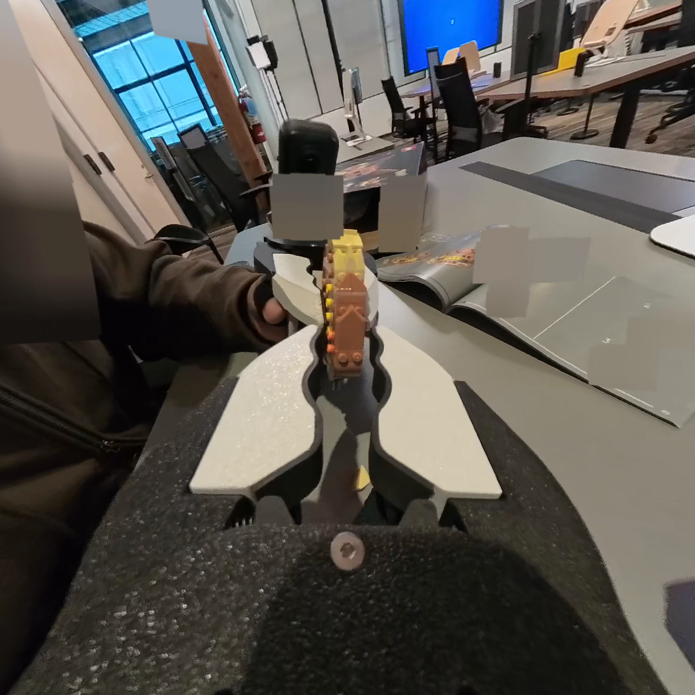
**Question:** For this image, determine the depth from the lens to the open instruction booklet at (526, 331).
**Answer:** Around 246 mm.

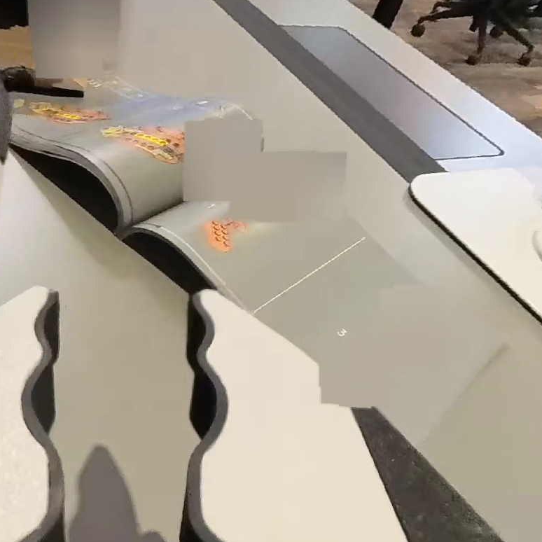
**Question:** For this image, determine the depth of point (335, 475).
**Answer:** Around 83 mm.

